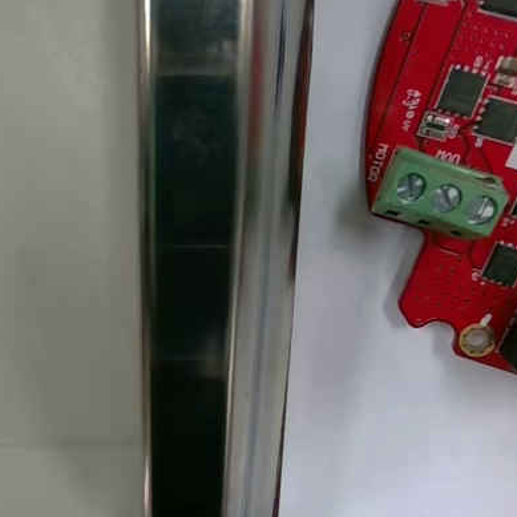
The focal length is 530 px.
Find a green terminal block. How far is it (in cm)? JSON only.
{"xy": [412, 188], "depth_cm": 7.3}
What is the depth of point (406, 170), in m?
0.073
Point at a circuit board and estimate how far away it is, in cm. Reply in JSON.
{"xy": [451, 69], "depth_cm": 7.7}
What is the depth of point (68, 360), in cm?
10.4
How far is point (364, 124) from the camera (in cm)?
8.3
